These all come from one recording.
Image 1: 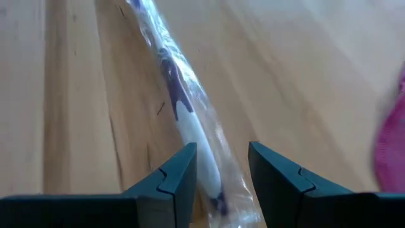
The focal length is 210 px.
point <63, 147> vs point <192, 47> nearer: Point <63, 147>
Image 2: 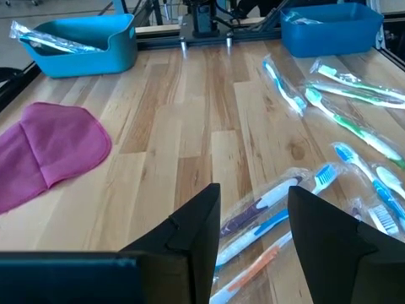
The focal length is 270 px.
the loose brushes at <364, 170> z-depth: 293mm
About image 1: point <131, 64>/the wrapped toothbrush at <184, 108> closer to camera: The wrapped toothbrush at <184, 108>
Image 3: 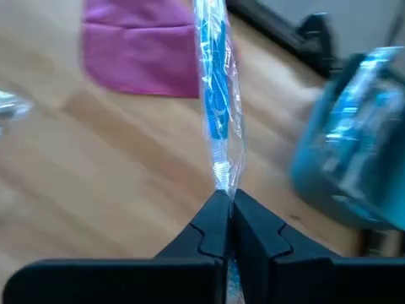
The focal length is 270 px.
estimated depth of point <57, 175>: 267mm
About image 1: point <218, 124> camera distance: 134mm
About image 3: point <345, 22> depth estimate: 2051mm
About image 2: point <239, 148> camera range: 360mm
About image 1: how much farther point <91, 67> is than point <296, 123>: 24mm
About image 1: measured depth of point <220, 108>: 139mm
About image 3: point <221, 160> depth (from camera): 113mm
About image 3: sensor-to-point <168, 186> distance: 294mm
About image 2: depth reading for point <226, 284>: 227mm
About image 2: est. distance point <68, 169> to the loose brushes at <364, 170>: 360mm
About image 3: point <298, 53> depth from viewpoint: 417mm
